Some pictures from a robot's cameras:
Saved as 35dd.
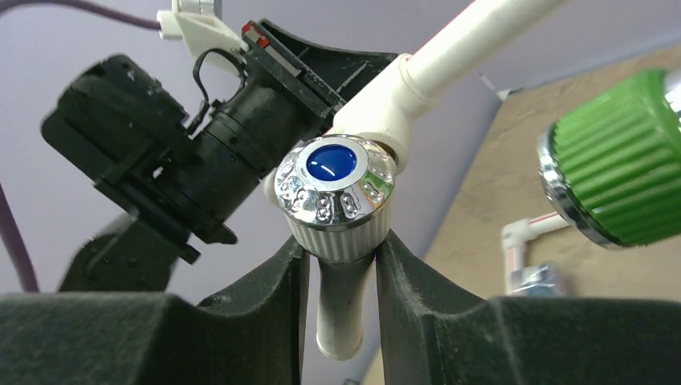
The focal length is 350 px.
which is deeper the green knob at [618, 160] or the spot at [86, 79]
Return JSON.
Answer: {"answer": "spot at [86, 79]"}
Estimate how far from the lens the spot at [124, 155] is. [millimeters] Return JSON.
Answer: {"answer_mm": 212}
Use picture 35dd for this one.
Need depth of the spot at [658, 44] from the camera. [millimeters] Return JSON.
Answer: {"answer_mm": 551}
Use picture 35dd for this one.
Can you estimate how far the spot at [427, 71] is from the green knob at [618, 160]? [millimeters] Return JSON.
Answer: {"answer_mm": 112}
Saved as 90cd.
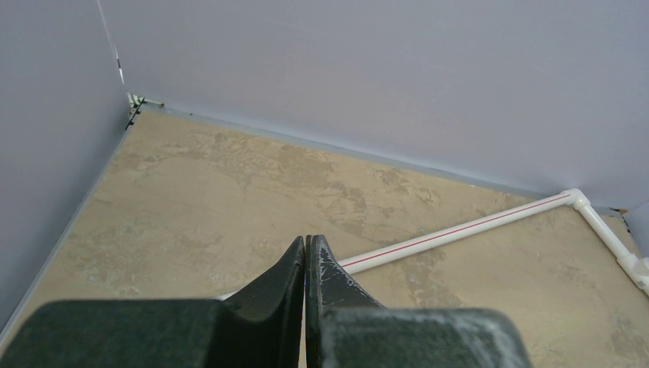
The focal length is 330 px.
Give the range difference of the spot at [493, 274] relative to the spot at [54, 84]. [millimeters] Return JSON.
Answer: {"answer_mm": 172}
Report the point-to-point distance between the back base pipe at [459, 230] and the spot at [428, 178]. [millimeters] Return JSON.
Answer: {"answer_mm": 134}
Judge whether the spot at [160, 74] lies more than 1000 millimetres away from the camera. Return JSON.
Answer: {"answer": false}
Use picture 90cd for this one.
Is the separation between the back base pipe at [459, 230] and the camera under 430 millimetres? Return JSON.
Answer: {"answer": false}
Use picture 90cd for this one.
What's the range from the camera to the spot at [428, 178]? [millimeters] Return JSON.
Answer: {"answer_mm": 700}
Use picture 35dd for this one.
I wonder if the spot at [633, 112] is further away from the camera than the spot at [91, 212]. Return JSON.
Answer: {"answer": false}
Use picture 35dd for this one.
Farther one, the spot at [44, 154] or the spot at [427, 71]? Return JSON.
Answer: {"answer": "spot at [44, 154]"}
